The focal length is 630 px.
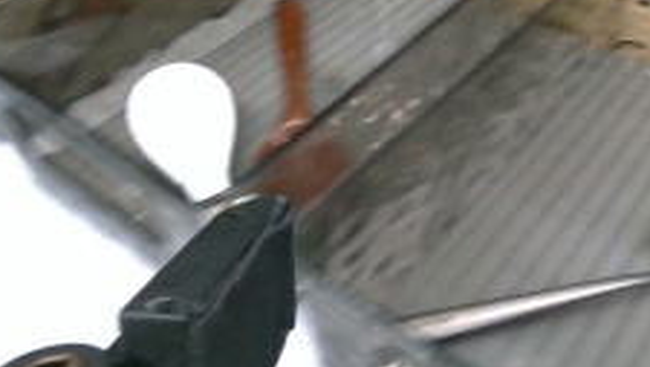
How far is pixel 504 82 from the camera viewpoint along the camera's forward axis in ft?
0.771

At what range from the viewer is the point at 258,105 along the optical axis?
329mm

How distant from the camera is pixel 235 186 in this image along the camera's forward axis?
187 millimetres

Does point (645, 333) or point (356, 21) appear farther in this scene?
point (356, 21)

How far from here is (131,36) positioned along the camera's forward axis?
1.064ft

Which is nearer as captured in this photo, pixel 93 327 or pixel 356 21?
pixel 93 327

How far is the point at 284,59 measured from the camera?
0.337 m

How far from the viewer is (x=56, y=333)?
0.253m

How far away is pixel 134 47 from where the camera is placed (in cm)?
32.9

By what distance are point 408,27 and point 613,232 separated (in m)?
0.175

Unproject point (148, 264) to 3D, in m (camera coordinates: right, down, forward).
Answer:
(-0.068, 0.032, 0.266)

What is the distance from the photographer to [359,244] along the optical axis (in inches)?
8.24

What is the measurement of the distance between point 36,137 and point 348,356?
0.155 m

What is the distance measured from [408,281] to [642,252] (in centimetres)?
9.7

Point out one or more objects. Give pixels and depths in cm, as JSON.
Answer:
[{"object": "fork", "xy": [605, 287], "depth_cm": 22.9}]

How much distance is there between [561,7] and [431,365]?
16.9 centimetres

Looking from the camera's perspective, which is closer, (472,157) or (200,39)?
(472,157)

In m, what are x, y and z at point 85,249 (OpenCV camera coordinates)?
(-0.096, 0.027, 0.279)
